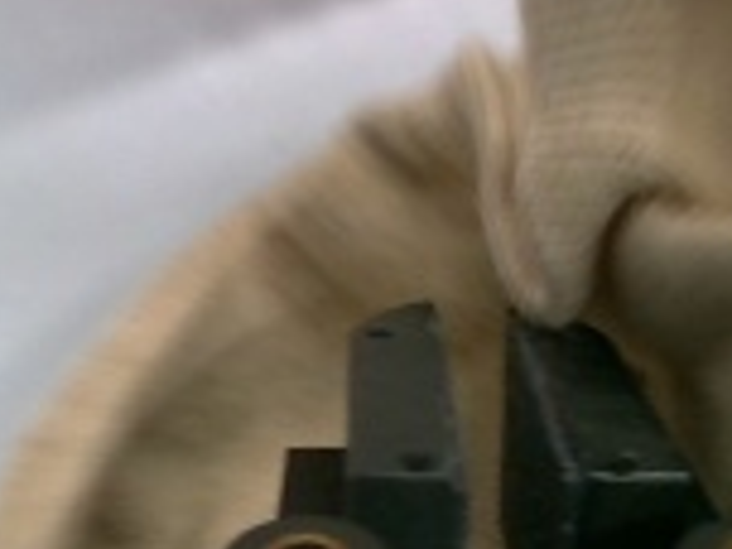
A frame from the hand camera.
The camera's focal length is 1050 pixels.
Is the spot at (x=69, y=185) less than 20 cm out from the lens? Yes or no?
yes
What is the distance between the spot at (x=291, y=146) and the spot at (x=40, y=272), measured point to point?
I'd say 5 cm.
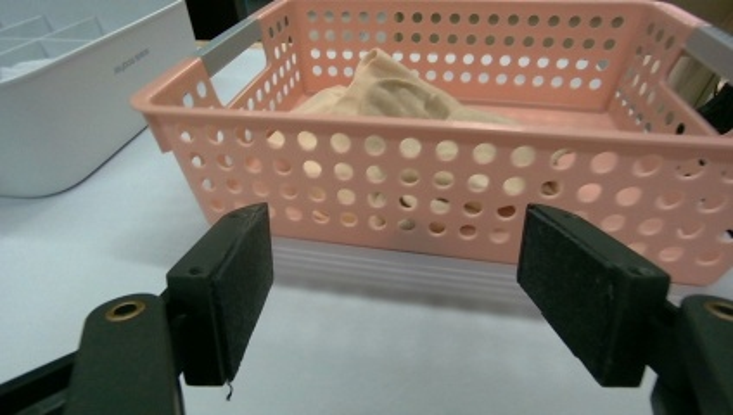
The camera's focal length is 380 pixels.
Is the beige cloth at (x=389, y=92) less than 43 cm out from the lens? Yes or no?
yes
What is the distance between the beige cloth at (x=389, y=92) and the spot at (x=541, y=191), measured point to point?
I'd say 14 cm.
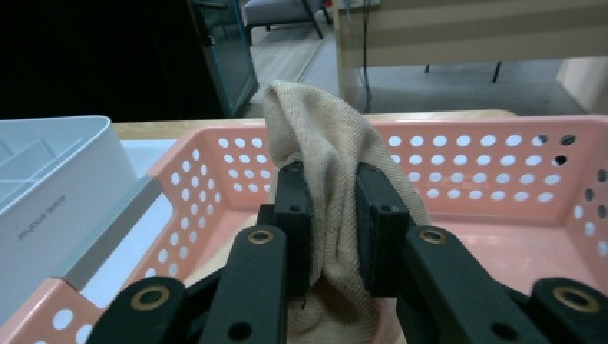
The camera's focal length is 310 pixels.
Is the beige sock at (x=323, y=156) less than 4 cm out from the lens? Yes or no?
no
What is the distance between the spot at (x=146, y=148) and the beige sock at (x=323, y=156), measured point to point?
I'd say 38 cm.
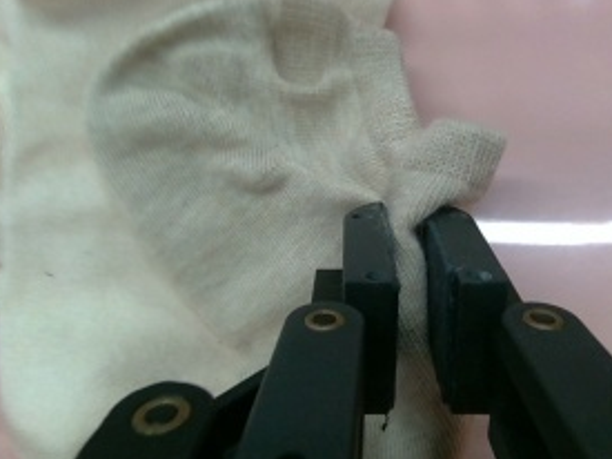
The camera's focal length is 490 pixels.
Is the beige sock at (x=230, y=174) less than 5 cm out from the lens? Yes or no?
no
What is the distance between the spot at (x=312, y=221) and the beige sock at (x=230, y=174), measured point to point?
I'd say 2 cm.
